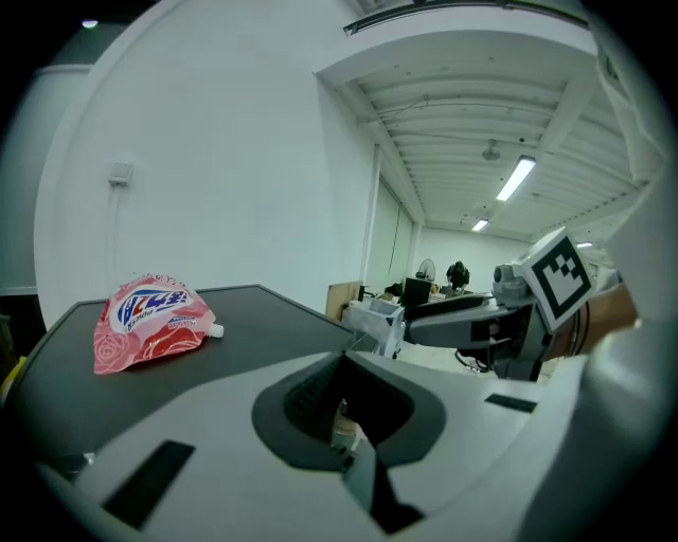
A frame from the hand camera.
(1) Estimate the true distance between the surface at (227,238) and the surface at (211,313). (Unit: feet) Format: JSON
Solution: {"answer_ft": 1.8}
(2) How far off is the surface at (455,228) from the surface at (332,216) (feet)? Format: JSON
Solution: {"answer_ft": 16.0}
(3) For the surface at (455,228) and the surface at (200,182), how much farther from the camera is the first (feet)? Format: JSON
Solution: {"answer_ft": 12.3}
